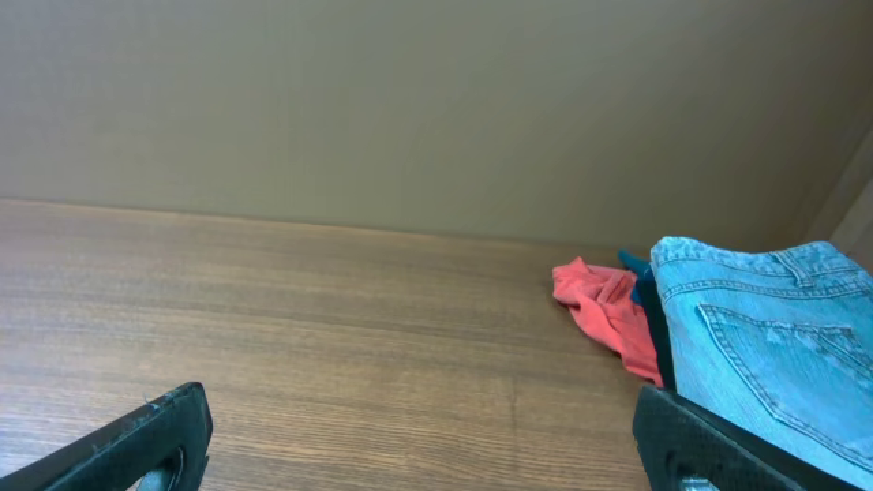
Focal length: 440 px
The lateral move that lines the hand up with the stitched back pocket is 28.4 cm right.
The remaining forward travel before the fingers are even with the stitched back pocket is 20.0 cm.
